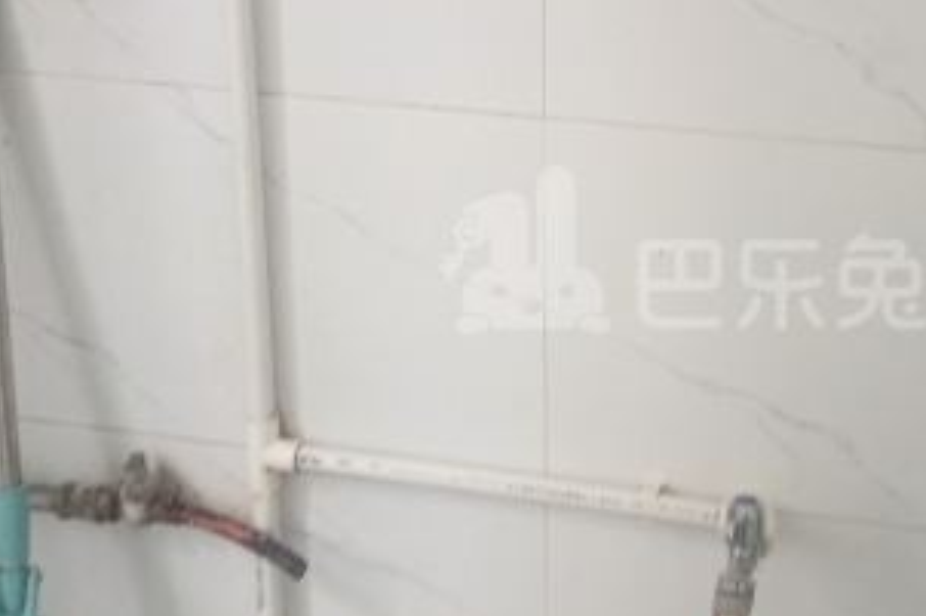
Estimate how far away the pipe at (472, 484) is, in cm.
142.9
